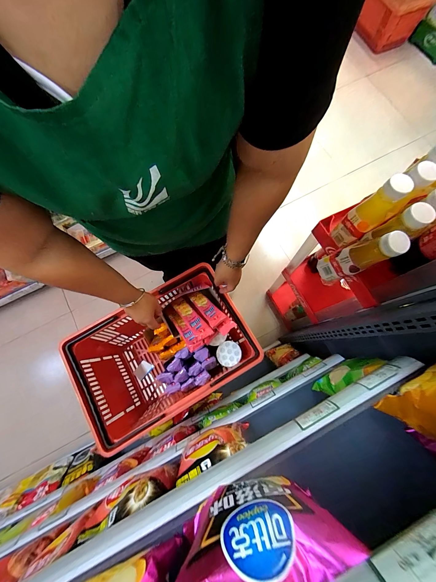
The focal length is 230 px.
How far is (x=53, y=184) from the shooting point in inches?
8.22

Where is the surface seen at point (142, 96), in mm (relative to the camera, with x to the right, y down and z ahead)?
(-49, -126, 149)

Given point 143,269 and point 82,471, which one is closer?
point 82,471

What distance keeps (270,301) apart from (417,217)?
2.977 ft

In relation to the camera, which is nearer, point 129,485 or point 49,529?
point 129,485

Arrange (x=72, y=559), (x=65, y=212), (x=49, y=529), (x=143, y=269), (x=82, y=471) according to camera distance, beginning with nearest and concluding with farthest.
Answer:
(x=65, y=212) → (x=72, y=559) → (x=49, y=529) → (x=82, y=471) → (x=143, y=269)

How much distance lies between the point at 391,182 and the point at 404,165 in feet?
5.742

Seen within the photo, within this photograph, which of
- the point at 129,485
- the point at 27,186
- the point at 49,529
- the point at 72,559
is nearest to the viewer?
the point at 27,186

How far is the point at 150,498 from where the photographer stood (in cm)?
34.8

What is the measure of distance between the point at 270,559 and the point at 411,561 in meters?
0.088

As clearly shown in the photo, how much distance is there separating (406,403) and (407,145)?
81.05 inches

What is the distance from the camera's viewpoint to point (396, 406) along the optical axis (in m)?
0.304

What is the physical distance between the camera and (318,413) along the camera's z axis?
34.2 centimetres

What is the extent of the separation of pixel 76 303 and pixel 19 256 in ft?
3.674

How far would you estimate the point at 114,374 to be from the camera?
76.0 centimetres

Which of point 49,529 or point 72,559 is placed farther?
point 49,529

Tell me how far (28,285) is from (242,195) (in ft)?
4.182

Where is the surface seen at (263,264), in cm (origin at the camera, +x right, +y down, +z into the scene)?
(27.8, -16.2, 139.5)

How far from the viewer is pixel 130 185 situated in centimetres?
18.6

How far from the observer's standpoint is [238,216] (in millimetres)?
441

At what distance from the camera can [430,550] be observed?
125mm

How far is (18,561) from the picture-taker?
0.433 m

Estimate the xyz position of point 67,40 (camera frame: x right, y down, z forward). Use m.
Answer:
(-0.091, -0.152, 0.140)
